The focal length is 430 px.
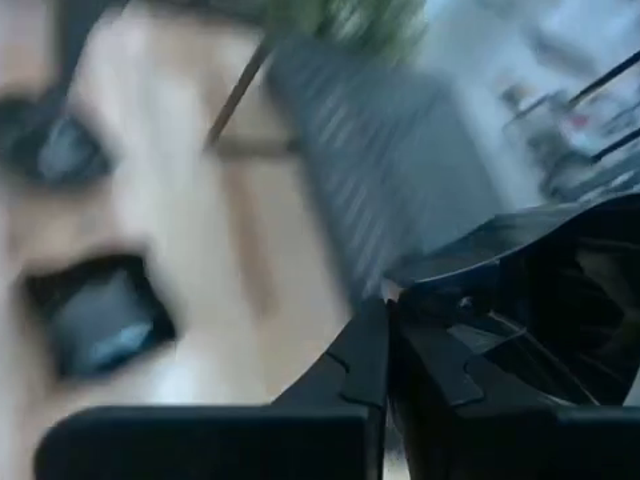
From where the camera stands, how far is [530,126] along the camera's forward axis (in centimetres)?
296.9

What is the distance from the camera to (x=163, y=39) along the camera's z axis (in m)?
0.487

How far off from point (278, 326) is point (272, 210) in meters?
0.125

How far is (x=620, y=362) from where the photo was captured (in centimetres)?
11.3

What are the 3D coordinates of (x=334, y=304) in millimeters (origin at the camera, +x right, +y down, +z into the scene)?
(15, 67, 450)

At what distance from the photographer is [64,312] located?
0.320 metres

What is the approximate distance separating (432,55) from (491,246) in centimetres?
293.6

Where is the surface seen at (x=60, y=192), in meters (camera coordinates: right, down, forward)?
(-0.208, -0.038, 0.360)

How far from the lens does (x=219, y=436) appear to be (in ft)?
0.119

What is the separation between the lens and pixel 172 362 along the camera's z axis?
0.347m

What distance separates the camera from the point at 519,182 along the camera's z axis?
2599 millimetres

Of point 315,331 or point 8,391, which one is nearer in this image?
point 8,391

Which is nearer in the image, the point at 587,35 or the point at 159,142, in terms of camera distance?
the point at 159,142

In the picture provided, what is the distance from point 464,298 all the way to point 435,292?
12 mm

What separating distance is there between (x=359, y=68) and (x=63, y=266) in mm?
289

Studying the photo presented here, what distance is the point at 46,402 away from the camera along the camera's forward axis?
29.6 centimetres

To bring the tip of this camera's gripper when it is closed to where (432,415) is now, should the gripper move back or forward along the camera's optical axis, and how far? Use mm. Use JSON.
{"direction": "back", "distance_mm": 41}

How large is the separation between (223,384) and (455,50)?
310.9 centimetres

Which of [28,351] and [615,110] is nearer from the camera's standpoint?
[28,351]

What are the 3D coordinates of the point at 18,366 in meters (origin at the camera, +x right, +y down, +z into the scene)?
(-0.200, 0.084, 0.297)

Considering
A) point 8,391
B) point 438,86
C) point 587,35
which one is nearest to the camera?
point 8,391

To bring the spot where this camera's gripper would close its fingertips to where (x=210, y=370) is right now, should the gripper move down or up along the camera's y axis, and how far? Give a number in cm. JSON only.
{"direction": "down", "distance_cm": 8.7}

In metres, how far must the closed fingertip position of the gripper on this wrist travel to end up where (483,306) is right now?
0.032

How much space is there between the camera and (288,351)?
40.1 centimetres

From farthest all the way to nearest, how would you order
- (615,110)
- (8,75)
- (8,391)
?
1. (615,110)
2. (8,75)
3. (8,391)

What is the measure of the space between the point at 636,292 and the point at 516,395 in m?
0.075

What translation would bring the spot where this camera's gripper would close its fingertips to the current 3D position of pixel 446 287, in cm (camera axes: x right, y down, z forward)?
(1.5, -0.7, 0.2)
